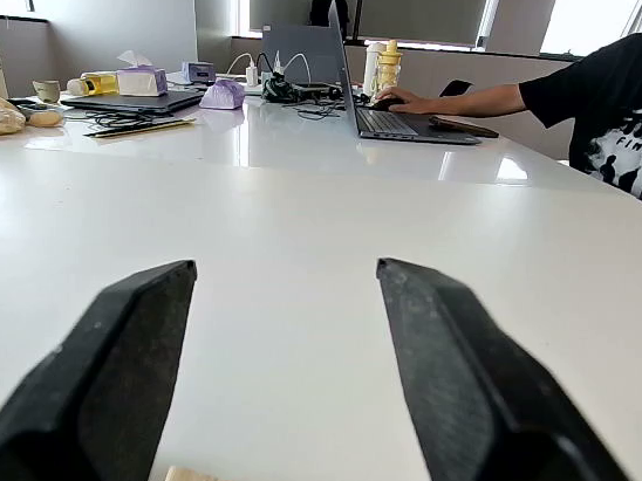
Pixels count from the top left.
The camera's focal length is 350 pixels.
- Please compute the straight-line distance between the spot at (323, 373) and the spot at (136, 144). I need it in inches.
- 19.5 in
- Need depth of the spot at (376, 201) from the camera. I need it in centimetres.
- 39.6 cm
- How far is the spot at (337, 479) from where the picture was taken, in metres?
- 0.135 m
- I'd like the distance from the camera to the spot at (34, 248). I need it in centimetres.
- 25.2 cm
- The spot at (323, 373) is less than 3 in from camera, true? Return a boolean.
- false
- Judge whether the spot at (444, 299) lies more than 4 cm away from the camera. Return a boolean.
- true
